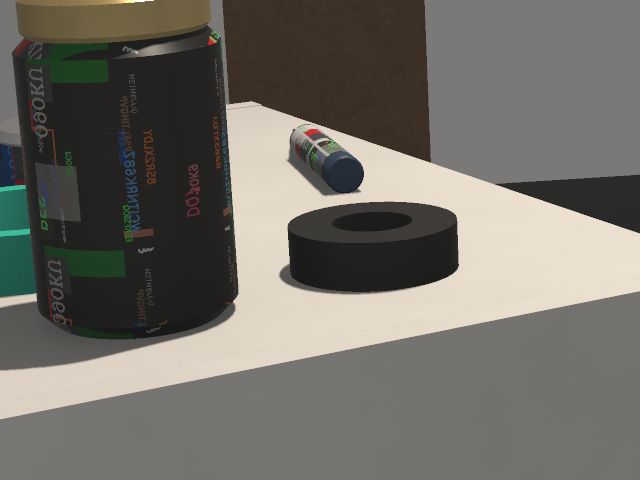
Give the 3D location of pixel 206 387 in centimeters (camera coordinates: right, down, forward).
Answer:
(-3.7, 4.8, 54.6)

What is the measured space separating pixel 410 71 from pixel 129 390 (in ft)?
9.984

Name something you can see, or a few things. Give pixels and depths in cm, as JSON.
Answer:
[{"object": "jar", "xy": [125, 165], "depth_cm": 57.0}]

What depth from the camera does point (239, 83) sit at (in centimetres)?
353.3

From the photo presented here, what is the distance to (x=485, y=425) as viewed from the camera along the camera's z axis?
596 millimetres

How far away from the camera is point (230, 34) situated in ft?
11.505

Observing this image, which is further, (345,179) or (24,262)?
(345,179)

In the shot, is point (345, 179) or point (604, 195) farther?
point (604, 195)

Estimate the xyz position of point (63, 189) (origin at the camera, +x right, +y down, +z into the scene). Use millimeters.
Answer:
(-88, -17, 577)

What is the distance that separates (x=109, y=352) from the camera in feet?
1.898

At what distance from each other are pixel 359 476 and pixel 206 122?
133 mm

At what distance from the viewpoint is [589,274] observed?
2.098ft

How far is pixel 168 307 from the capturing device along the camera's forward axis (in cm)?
58.6

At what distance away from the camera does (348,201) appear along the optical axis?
2.558ft

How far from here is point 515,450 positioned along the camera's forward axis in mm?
604

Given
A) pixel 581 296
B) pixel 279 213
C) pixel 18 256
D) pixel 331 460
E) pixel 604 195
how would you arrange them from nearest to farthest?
1. pixel 331 460
2. pixel 581 296
3. pixel 18 256
4. pixel 279 213
5. pixel 604 195

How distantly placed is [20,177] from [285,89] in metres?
2.757

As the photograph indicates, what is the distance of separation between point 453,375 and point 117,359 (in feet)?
0.383
